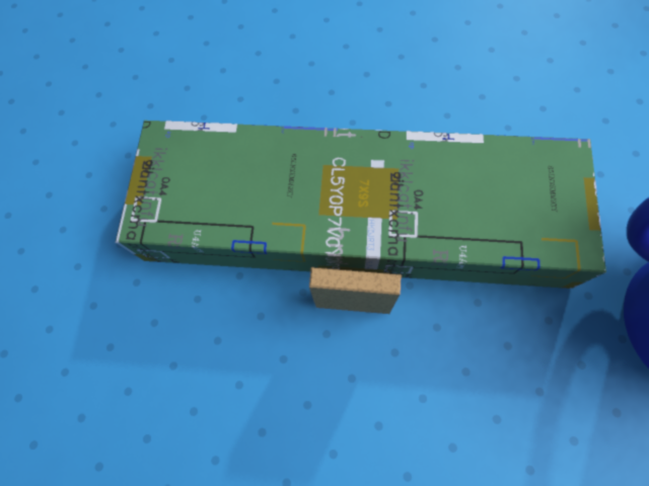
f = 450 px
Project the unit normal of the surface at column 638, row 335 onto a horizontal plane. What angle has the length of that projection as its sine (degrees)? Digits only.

88

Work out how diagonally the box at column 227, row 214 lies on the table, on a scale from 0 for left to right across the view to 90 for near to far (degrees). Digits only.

4

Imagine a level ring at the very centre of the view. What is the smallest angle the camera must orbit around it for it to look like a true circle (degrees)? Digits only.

19

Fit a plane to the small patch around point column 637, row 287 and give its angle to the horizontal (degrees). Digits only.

88

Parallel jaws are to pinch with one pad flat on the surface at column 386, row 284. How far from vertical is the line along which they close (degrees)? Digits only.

0

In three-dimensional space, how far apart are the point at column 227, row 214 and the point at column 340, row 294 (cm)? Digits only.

7.3

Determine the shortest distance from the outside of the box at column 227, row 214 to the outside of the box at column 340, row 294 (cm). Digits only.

1.1

